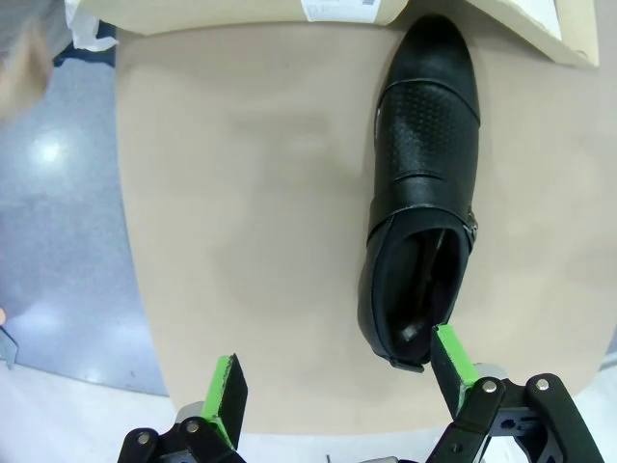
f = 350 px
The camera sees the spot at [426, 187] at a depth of 21.2 centimetres.
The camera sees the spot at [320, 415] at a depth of 38.4 centimetres.
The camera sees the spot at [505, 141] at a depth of 27.3 centimetres.
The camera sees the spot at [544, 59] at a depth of 24.3 centimetres.
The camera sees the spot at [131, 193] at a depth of 29.4 centimetres.
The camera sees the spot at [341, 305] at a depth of 33.0 centimetres.
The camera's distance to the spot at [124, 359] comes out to 142.3 centimetres.
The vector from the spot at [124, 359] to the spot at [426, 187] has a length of 165.0 centimetres.
